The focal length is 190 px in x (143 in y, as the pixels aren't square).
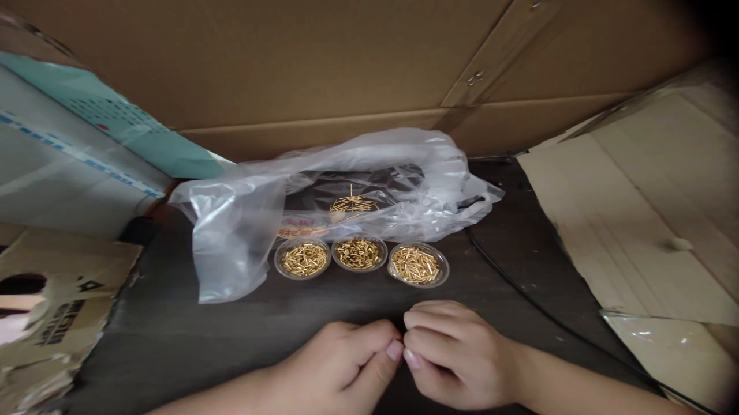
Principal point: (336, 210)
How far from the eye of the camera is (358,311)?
0.738 ft

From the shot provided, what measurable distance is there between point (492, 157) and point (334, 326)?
1.718ft

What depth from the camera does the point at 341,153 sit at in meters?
0.119

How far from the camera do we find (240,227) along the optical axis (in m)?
0.118

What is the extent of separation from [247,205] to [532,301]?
37.3cm

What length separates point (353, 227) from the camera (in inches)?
10.82

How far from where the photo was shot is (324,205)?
12.88 inches

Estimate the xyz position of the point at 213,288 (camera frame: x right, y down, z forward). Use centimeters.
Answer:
(-8.5, 7.1, 12.8)

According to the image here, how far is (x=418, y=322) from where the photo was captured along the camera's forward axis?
0.165 m

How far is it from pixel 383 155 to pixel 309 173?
0.690ft

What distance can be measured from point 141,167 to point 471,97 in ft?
1.730

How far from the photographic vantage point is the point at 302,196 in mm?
338

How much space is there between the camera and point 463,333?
0.494 feet

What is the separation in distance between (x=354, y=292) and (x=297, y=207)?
0.204 metres

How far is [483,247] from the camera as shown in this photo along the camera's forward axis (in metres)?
0.286

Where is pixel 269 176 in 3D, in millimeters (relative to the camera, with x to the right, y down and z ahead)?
(-42, -27, 115)

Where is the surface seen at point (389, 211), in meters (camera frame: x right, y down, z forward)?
(0.082, 0.003, 0.290)

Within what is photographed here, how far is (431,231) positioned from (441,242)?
0.052 m
